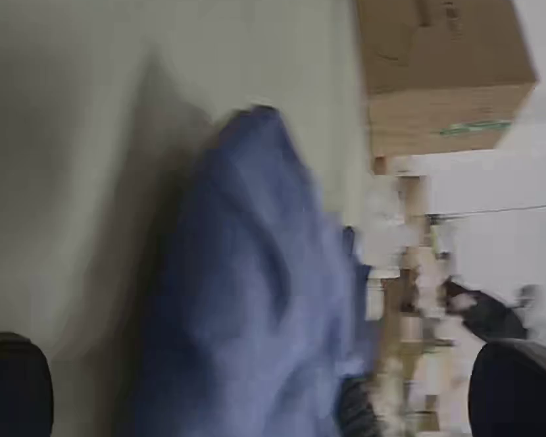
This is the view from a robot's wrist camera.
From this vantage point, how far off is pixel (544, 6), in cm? 114.2 centimetres.
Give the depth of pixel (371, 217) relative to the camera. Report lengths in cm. 94.0 centimetres.
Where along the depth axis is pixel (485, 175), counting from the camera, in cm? 281.0 centimetres.
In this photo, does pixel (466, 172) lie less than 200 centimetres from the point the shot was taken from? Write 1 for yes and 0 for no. 0
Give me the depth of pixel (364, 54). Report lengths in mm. 914 millimetres.
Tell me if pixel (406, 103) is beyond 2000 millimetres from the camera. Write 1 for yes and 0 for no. 0
